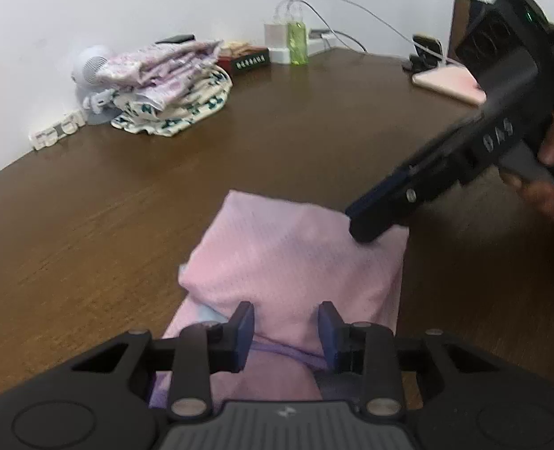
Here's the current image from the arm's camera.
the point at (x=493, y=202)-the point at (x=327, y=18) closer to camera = the point at (x=493, y=202)
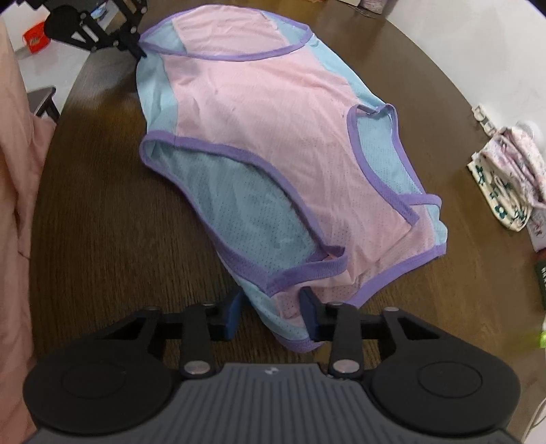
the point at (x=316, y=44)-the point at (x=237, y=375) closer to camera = the point at (x=237, y=375)
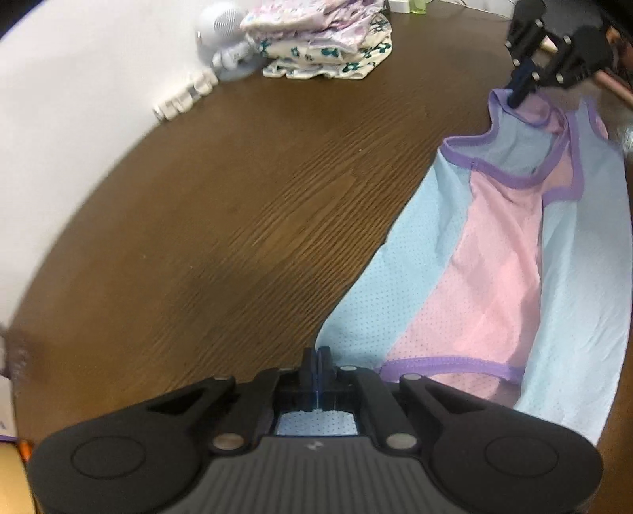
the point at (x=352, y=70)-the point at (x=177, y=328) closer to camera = the point at (x=177, y=328)
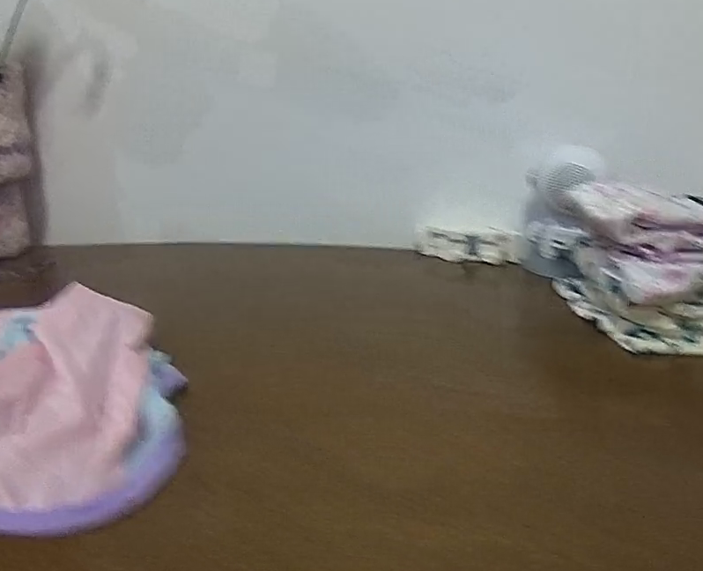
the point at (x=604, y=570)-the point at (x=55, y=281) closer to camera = the point at (x=604, y=570)
